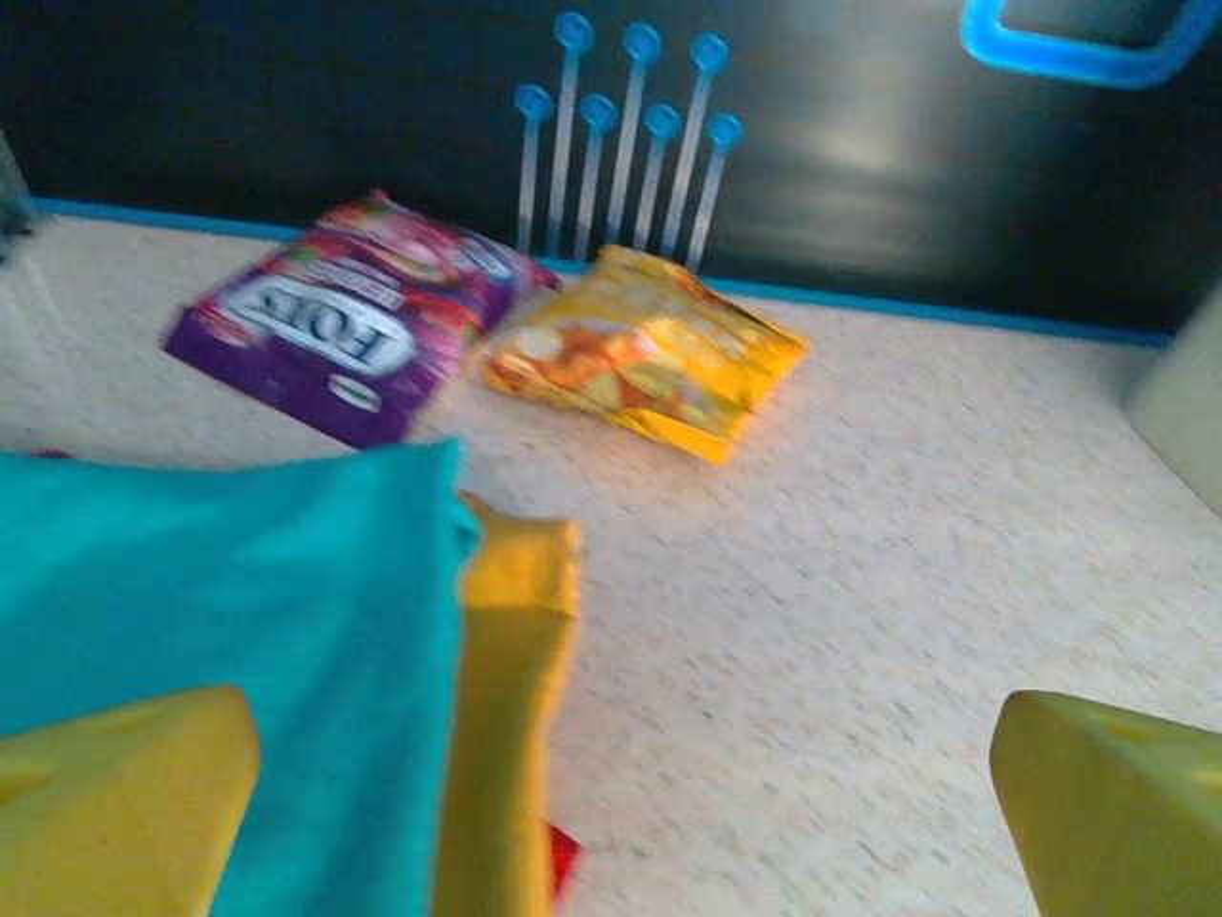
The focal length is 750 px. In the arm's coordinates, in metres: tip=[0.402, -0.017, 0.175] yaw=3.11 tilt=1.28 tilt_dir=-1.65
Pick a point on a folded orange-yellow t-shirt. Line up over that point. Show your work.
Folded orange-yellow t-shirt: pixel (505, 707)
Spot straight below the gripper: below the picture
Offset right in the picture: about -0.015 m
Offset up in the picture: about 0.048 m
Picture right, in the arm's axes = (cos(yaw), sin(yaw)) = (cos(3.11), sin(3.11)) = (-1.000, 0.032)
Picture up, in the arm's axes = (-sin(yaw), cos(yaw)) = (-0.032, -1.000)
Move = offset right * picture right + offset up * picture up = -0.015 * (-1.000, 0.032) + 0.048 * (-0.032, -1.000) = (0.013, -0.048) m
Target = tip + move = (0.402, -0.017) + (0.013, -0.048) = (0.415, -0.065) m
Length of the move = sqrt(0.013^2 + (-0.048)^2) = 0.050 m
Lined up to begin with (within 0.02 m)? 0.050 >= 0.02, so no
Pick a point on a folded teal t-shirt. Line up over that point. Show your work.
Folded teal t-shirt: pixel (210, 612)
Spot straight below the gripper: below the picture
Offset right in the picture: about -0.086 m
Offset up in the picture: about 0.054 m
Picture right, in the arm's axes = (cos(yaw), sin(yaw)) = (cos(3.11), sin(3.11)) = (-1.000, 0.032)
Picture up, in the arm's axes = (-sin(yaw), cos(yaw)) = (-0.032, -1.000)
Move = offset right * picture right + offset up * picture up = -0.086 * (-1.000, 0.032) + 0.054 * (-0.032, -1.000) = (0.084, -0.057) m
Target = tip + move = (0.402, -0.017) + (0.084, -0.057) = (0.486, -0.074) m
Length of the move = sqrt(0.084^2 + (-0.057)^2) = 0.102 m
Lined up to begin with (within 0.02 m)? 0.102 >= 0.02, so no
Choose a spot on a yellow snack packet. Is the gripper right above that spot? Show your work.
Yellow snack packet: pixel (640, 354)
Spot straight below the gripper: below the picture
Offset right in the picture: about 0.029 m
Offset up in the picture: about 0.251 m
Picture right, in the arm's axes = (cos(yaw), sin(yaw)) = (cos(3.11), sin(3.11)) = (-1.000, 0.032)
Picture up, in the arm's axes = (-sin(yaw), cos(yaw)) = (-0.032, -1.000)
Move = offset right * picture right + offset up * picture up = 0.029 * (-1.000, 0.032) + 0.251 * (-0.032, -1.000) = (-0.037, -0.250) m
Target = tip + move = (0.402, -0.017) + (-0.037, -0.250) = (0.365, -0.267) m
Length of the move = sqrt((-0.037)^2 + (-0.250)^2) = 0.253 m
Lined up (within 0.02 m)? 0.253 >= 0.02, so no
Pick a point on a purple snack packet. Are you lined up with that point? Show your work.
Purple snack packet: pixel (344, 316)
Spot straight below the gripper: below the picture
Offset right in the picture: about -0.113 m
Offset up in the picture: about 0.255 m
Picture right, in the arm's axes = (cos(yaw), sin(yaw)) = (cos(3.11), sin(3.11)) = (-1.000, 0.032)
Picture up, in the arm's axes = (-sin(yaw), cos(yaw)) = (-0.032, -1.000)
Move = offset right * picture right + offset up * picture up = -0.113 * (-1.000, 0.032) + 0.255 * (-0.032, -1.000) = (0.105, -0.259) m
Target = tip + move = (0.402, -0.017) + (0.105, -0.259) = (0.507, -0.276) m
Length of the move = sqrt(0.105^2 + (-0.259)^2) = 0.279 m
Lined up (within 0.02 m)? 0.279 >= 0.02, so no
